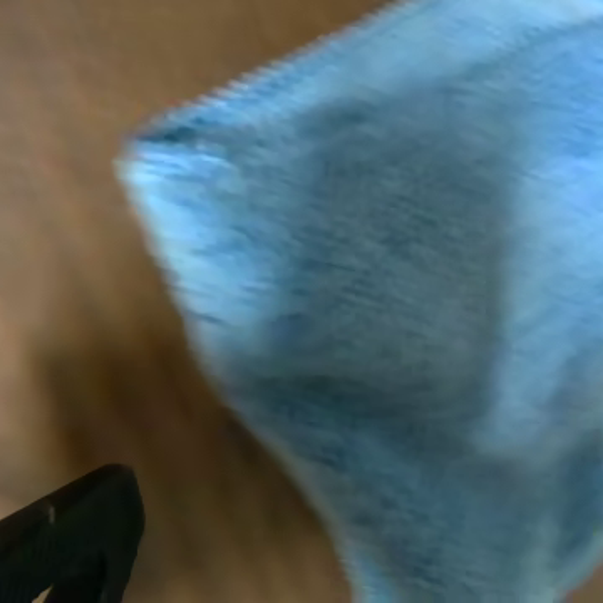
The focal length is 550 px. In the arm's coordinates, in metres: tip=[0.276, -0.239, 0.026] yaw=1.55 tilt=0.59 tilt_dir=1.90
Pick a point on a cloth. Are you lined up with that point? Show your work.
Cloth: pixel (448, 210)
Spot straight below the gripper: (290, 410)
Error right in the picture ≈ 0.027 m
Error up in the picture ≈ 0.047 m
Picture right, in the arm's axes = (cos(yaw), sin(yaw)) = (cos(1.55), sin(1.55)) = (0.021, 1.000)
Picture up, in the arm's axes = (-sin(yaw), cos(yaw)) = (-1.000, 0.021)
Move = error right × picture right + error up × picture up = 0.027 × (0.021, 1.000) + 0.047 × (-1.000, 0.021) = (-0.046, 0.028) m
Target = tip + move = (0.276, -0.239) + (-0.046, 0.028) = (0.230, -0.211) m
Length of the move = √((-0.046)² + 0.028²) = 0.054 m
Lined up (within 0.02 m)? 0.054 ≥ 0.02, so no
